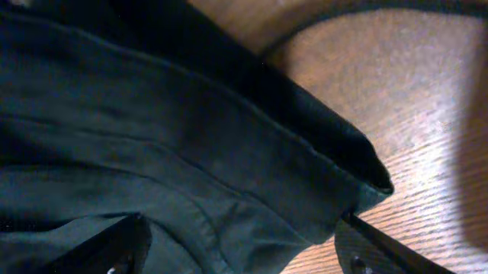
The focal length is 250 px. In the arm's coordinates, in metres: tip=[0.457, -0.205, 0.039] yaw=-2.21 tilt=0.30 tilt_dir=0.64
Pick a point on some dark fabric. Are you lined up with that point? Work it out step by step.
Dark fabric: at (163, 130)
Going straight down, the gripper lands at: (261, 181)
Gap right in the picture ~ -0.055 m
Gap up in the picture ~ 0.022 m
Picture right, in the arm's axes = (cos(yaw), sin(yaw)) = (cos(-2.21), sin(-2.21)) = (-0.597, -0.803)
Picture up, in the arm's axes = (-sin(yaw), cos(yaw)) = (0.803, -0.597)
Move = gap right * picture right + gap up * picture up = -0.055 * (-0.597, -0.803) + 0.022 * (0.803, -0.597) = (0.051, 0.031) m
Target = tip + move = (0.457, -0.205) + (0.051, 0.031) = (0.508, -0.174) m
Length of the move = sqrt(0.051**2 + 0.031**2) = 0.060 m
Lined up (within 0.02 m)? 0.060 >= 0.02, so no
